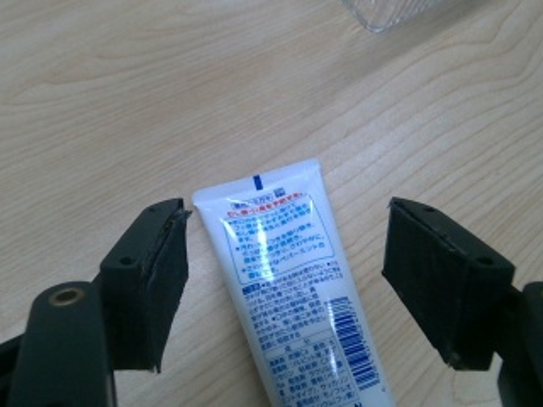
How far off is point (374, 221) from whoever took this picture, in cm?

Close to 17.8 centimetres.

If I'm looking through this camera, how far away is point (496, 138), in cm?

Looks like 19.7 centimetres.

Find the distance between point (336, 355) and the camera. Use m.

I'd say 0.130 metres.

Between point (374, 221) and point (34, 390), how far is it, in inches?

That's roughly 6.1 inches.

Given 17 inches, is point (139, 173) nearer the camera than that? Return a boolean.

True

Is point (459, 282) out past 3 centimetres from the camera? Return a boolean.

True

